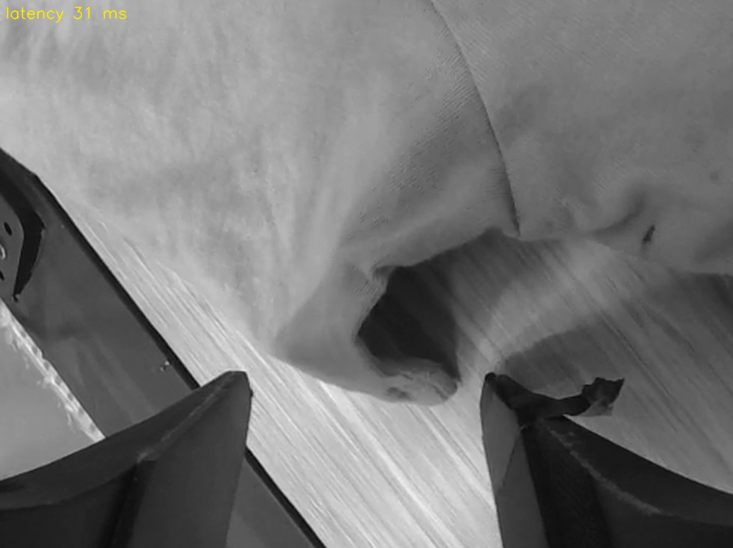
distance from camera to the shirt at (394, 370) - 14 centimeters
